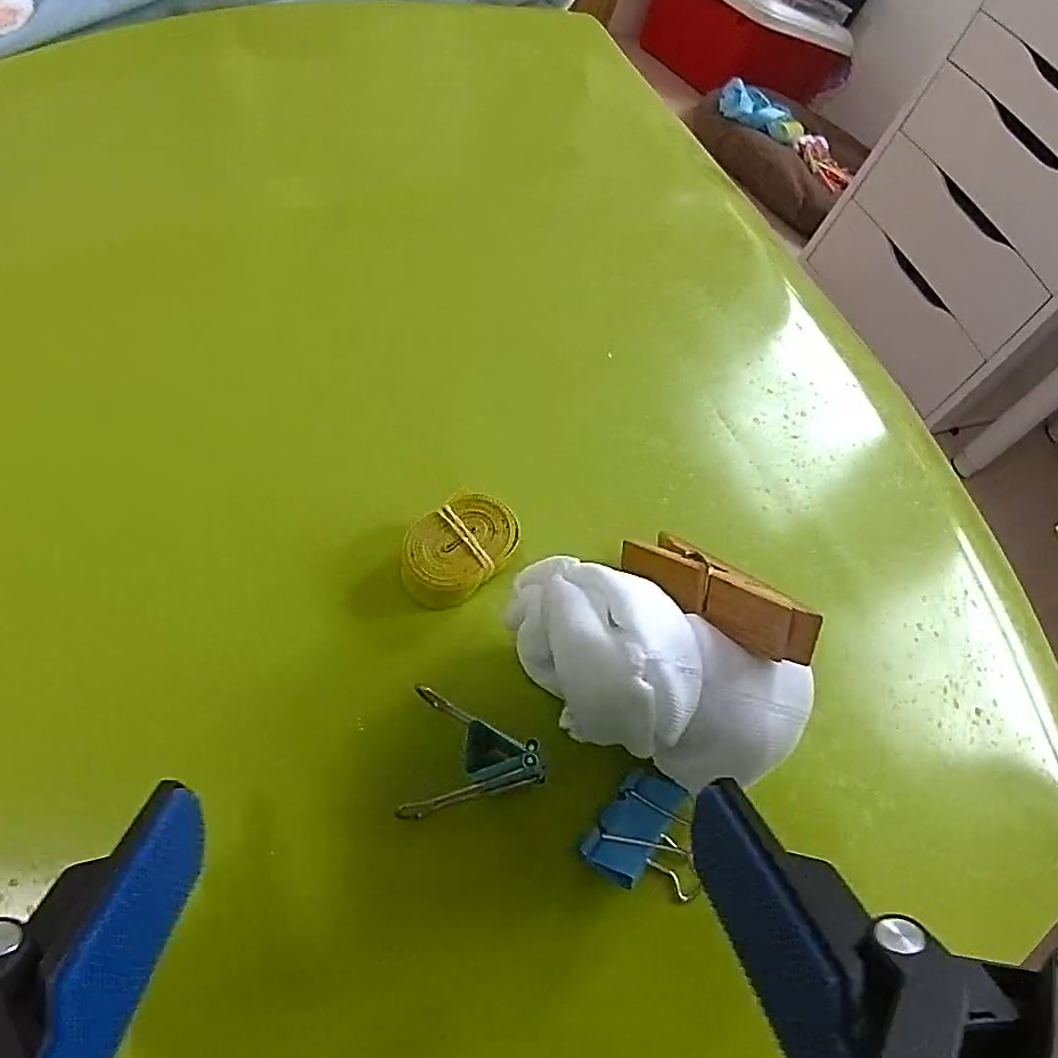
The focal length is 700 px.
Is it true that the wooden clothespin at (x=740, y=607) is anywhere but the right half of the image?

no

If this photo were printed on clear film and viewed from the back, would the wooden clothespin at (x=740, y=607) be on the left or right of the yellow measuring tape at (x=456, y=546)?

left

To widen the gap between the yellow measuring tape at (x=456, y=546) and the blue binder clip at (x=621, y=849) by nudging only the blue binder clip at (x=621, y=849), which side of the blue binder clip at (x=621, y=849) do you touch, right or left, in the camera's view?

left

